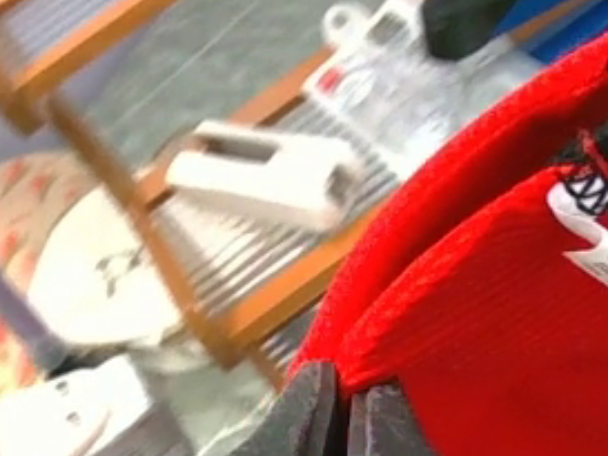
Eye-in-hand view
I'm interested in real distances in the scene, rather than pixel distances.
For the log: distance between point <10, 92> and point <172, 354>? Roughly 29.9 centimetres in a straight line.
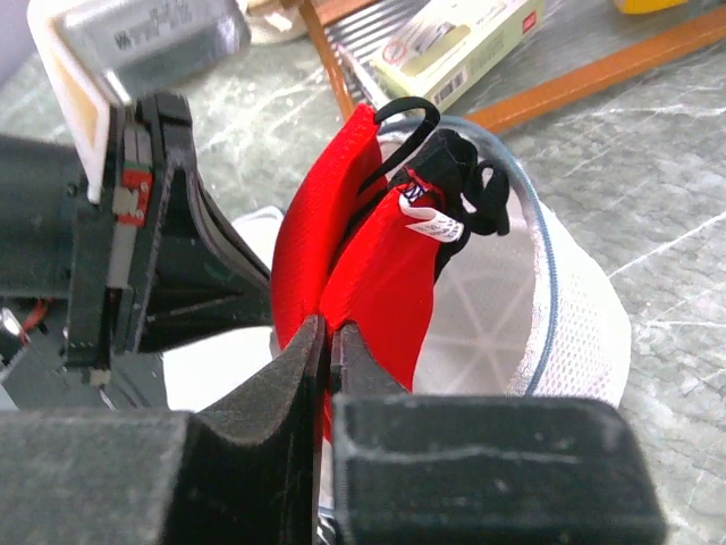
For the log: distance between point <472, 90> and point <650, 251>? Roughly 16.8 centimetres in a straight line.
